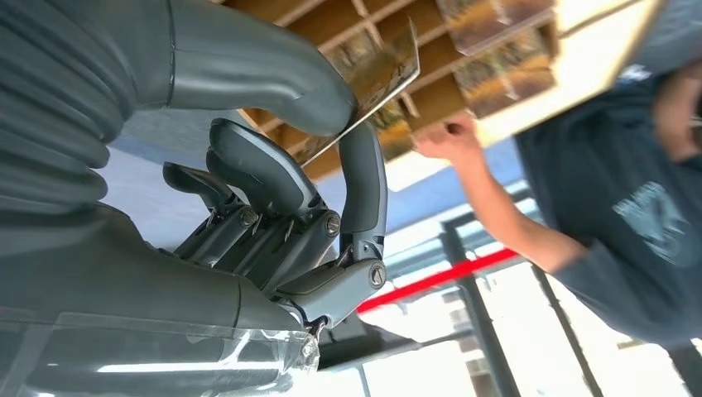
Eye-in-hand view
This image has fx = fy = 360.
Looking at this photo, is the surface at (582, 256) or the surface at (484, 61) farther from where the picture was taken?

The surface at (582, 256)

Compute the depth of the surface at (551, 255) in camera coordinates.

Approximately 570 mm

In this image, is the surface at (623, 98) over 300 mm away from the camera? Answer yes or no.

Yes

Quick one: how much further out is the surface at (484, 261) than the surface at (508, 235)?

Approximately 601 mm

